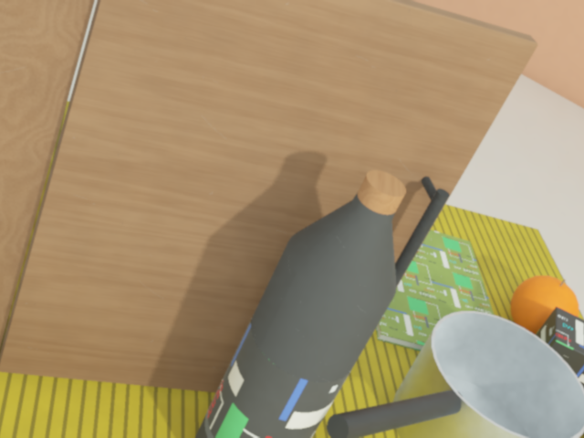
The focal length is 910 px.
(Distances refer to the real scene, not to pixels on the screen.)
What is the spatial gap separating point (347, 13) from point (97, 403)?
40.1cm

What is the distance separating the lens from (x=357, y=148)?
70.3 cm

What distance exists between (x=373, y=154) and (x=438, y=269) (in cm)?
47.0

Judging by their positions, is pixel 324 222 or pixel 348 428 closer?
pixel 324 222

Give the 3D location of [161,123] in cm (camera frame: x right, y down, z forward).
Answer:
(-9.3, -6.8, 65.2)

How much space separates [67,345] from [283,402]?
0.202 m

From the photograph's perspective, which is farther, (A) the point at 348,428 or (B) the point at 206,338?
(B) the point at 206,338

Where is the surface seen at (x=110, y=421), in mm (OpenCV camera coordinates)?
(-156, 174, 780)

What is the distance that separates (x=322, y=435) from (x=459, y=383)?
0.672 ft

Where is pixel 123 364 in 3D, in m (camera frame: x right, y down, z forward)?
(-0.148, 0.128, 0.799)

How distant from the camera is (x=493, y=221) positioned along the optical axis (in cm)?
132.9

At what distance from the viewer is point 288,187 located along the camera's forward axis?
0.713 m

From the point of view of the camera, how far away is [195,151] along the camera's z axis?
2.210 ft

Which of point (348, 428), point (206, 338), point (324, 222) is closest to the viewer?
point (324, 222)

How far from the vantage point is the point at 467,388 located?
992mm

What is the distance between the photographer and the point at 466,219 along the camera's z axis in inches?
51.31

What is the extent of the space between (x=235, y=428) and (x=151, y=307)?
0.124 meters

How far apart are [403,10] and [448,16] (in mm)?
36

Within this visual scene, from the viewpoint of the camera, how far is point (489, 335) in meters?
0.966

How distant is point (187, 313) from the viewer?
77.6 centimetres

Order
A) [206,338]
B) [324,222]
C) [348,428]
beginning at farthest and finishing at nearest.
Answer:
1. [206,338]
2. [348,428]
3. [324,222]

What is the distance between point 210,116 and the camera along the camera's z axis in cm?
65.7
